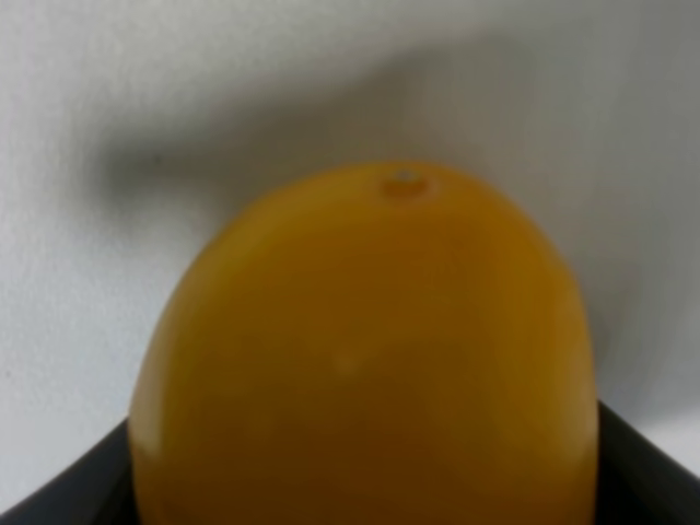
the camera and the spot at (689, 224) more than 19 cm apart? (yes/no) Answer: no
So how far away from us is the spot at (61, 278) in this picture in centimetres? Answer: It's roughly 10.0 cm from the lens.
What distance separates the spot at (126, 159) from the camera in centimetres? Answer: I'd say 9.2 cm.
